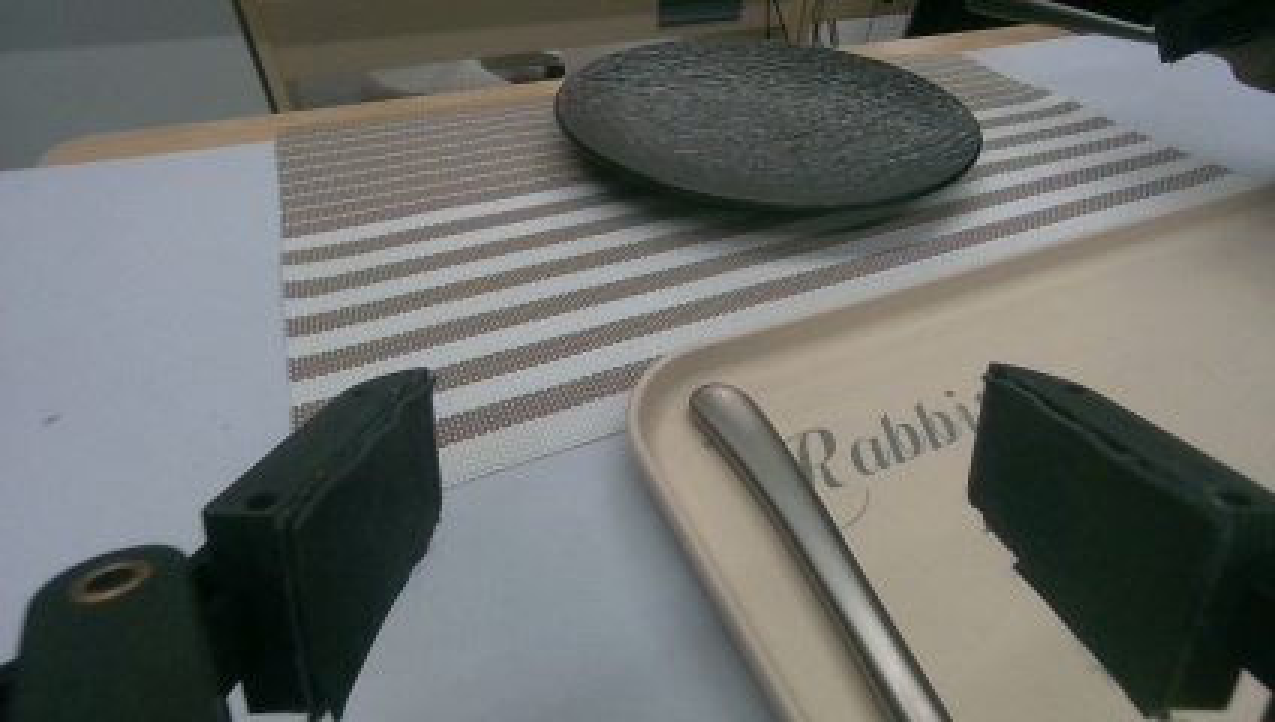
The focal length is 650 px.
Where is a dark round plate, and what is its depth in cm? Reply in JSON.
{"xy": [768, 124], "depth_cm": 34.4}
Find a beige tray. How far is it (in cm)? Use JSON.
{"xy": [1132, 308], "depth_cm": 24.1}
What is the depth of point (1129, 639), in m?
0.071
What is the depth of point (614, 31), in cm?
141.9
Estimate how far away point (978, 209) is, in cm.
29.9
